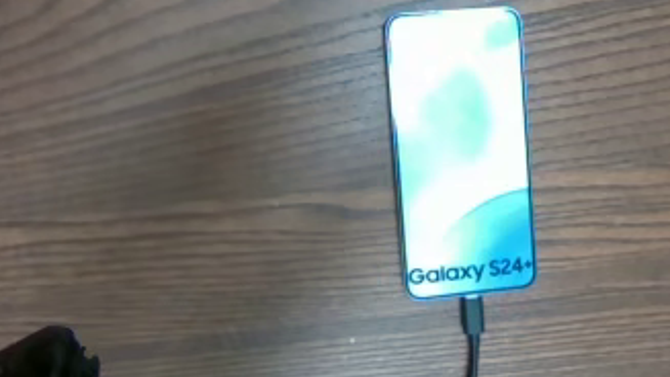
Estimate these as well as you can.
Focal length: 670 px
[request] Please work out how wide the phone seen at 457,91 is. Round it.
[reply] 7 cm
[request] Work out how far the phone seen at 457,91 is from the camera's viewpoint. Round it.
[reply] 37 cm
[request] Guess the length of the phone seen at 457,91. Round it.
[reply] 16 cm
